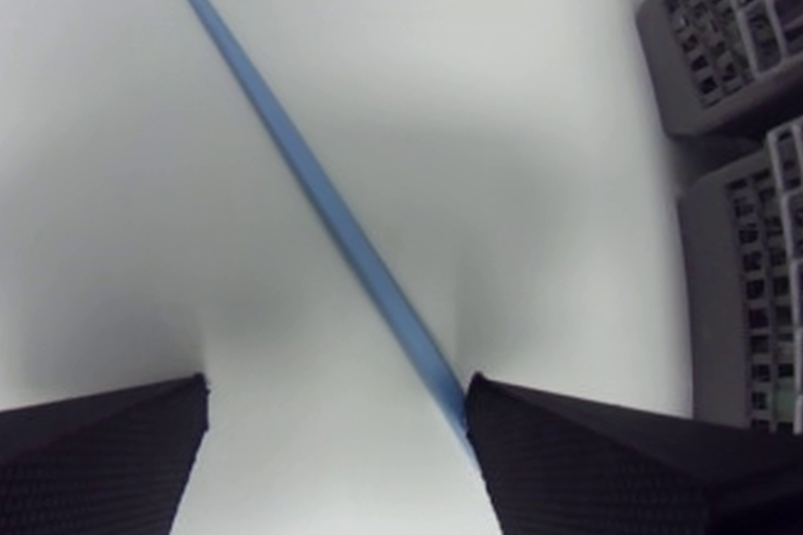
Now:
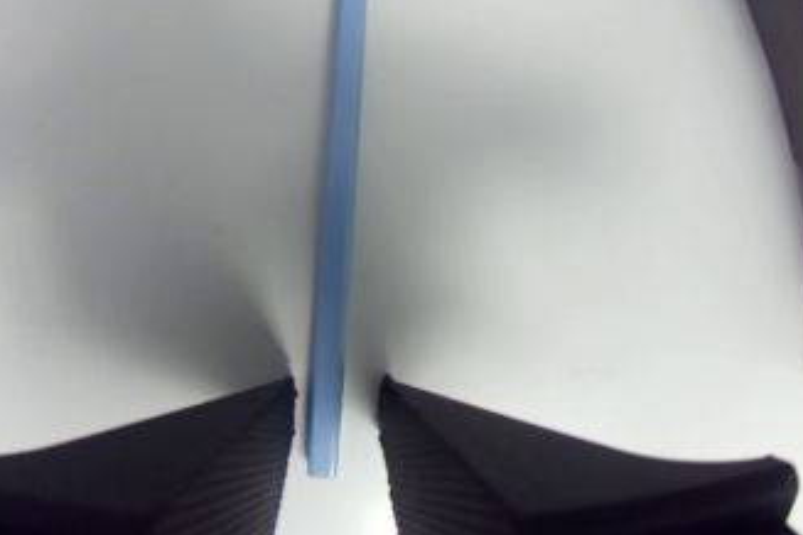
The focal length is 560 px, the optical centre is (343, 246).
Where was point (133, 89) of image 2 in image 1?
[74, 312]
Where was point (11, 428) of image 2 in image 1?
out of view
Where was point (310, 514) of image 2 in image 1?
out of view
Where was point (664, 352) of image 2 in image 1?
out of view
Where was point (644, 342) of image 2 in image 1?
out of view
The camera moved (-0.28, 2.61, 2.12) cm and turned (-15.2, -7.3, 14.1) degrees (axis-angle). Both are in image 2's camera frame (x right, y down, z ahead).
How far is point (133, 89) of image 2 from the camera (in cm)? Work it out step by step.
In image 1: (74, 312)
Lens distortion: too large to triangulate
Estimated depth ~ 9.9 cm
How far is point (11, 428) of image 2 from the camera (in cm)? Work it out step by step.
In image 1: out of view, so can't triangulate
Estimated depth ~ 10.5 cm
